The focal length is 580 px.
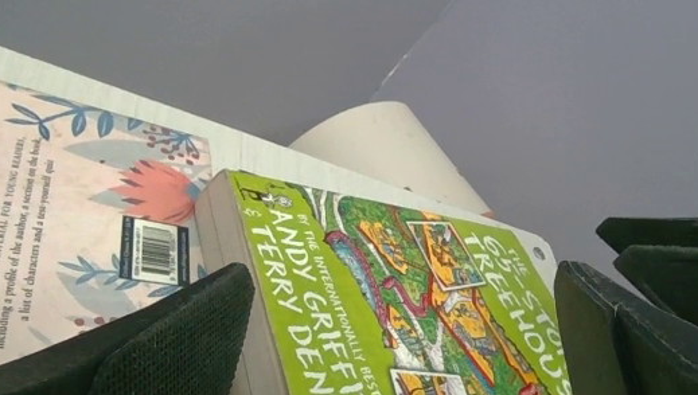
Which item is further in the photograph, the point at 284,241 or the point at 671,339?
the point at 284,241

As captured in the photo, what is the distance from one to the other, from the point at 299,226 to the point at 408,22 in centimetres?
59.5

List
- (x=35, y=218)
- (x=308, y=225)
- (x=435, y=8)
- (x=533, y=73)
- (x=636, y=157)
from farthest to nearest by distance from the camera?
(x=435, y=8) > (x=533, y=73) > (x=636, y=157) > (x=308, y=225) > (x=35, y=218)

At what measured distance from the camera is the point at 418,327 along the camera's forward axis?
0.235 m

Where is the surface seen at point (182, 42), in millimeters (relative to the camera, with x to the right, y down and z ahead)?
(-146, -139, 545)

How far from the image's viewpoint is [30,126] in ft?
0.723

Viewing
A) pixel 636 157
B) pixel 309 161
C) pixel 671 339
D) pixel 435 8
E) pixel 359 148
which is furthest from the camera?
pixel 435 8

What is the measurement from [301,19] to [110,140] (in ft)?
1.392

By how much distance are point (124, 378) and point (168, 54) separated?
499 mm

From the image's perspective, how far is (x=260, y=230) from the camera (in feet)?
0.701

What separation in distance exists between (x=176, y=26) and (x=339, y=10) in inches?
7.70

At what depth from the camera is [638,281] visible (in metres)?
0.233

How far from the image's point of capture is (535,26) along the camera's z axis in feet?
2.329

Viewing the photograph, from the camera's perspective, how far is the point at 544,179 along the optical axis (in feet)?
2.446

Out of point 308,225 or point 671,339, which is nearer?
point 671,339

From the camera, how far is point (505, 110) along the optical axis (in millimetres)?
762

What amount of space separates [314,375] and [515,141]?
635mm

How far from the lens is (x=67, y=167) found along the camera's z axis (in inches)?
8.55

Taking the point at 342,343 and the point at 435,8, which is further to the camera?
the point at 435,8

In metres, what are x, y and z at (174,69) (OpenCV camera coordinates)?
(-0.160, -0.120, 0.571)

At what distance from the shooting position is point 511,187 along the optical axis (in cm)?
77.9

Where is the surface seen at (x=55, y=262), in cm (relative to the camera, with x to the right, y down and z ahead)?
(-8.8, 2.0, 19.0)

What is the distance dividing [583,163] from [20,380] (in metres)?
0.714
